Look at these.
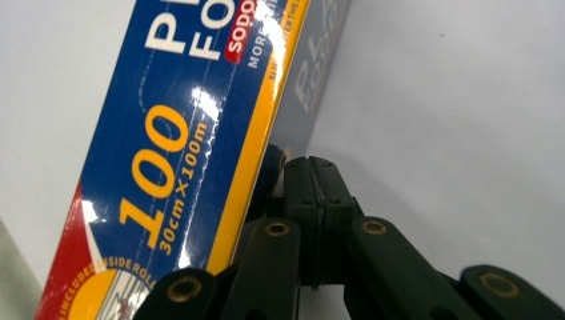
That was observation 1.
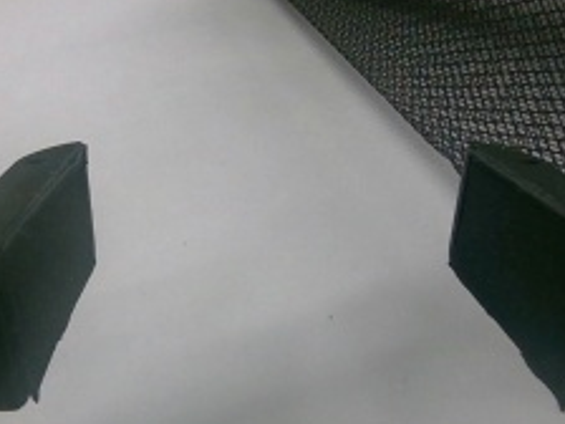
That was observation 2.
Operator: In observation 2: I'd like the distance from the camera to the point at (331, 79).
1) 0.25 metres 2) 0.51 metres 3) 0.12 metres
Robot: 1
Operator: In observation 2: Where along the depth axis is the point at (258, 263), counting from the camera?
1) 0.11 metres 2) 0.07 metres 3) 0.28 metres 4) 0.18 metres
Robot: 4
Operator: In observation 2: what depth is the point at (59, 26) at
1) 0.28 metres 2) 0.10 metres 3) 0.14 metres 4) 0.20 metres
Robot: 1
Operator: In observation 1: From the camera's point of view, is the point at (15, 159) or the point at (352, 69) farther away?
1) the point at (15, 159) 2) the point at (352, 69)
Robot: 1
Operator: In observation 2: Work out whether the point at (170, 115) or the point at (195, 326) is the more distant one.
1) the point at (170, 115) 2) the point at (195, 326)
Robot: 1
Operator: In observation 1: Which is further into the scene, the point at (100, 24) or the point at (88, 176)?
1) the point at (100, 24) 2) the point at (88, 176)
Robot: 1
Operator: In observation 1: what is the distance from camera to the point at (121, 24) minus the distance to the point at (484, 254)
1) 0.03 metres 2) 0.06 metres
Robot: 1
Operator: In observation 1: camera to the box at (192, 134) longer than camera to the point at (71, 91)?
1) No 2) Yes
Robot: 1
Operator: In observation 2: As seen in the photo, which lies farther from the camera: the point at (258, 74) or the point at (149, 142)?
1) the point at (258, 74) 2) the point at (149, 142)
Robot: 1
